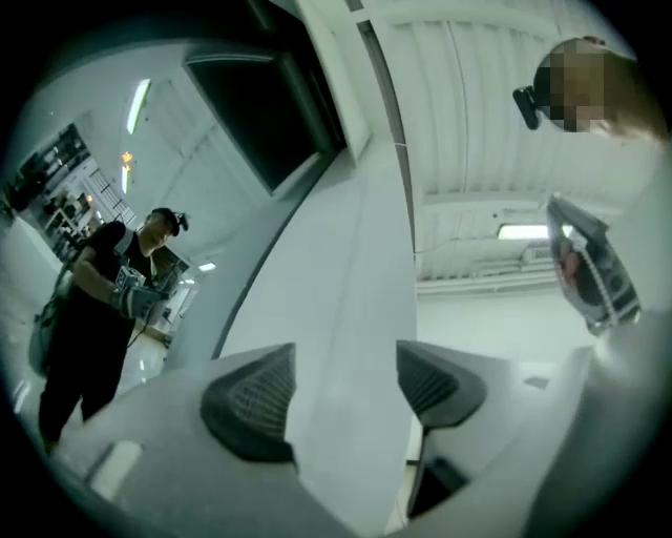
Prompt: Compute the depth of the spot at (x=333, y=138) in camera coordinates.
Response: 968 millimeters.

Prompt: distance from camera to the spot at (x=361, y=210)?
Response: 368 millimeters.

Prompt: Any idea how far the spot at (x=361, y=210) is from the spot at (x=333, y=138)?
Response: 1013 millimeters.

Prompt: the depth at the spot at (x=389, y=152)?
Response: 611 millimeters.

Prompt: Estimate, in the real 3D scene, the distance from the spot at (x=316, y=400) to the spot at (x=407, y=229).
Response: 305 millimeters.

Prompt: In this picture, how far from the camera is the spot at (x=273, y=272)?
Response: 333 millimeters.

